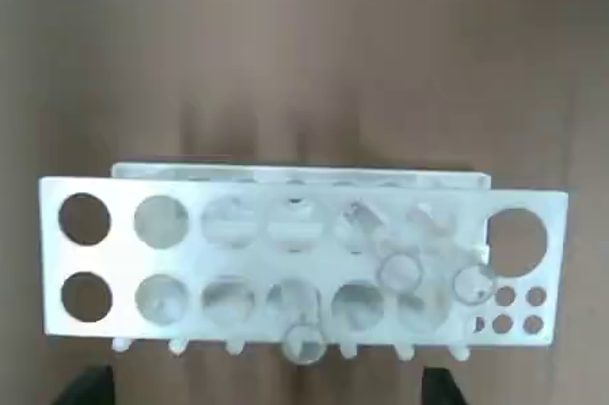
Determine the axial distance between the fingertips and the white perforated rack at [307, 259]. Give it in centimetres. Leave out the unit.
7
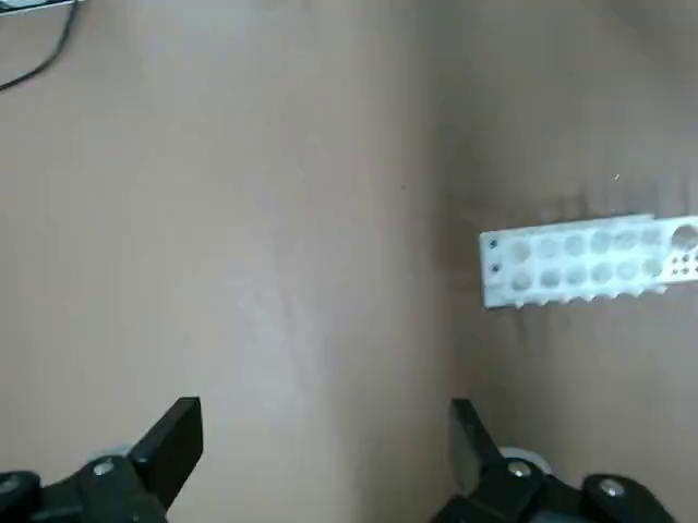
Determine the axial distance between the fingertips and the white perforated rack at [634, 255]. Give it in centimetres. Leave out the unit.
32
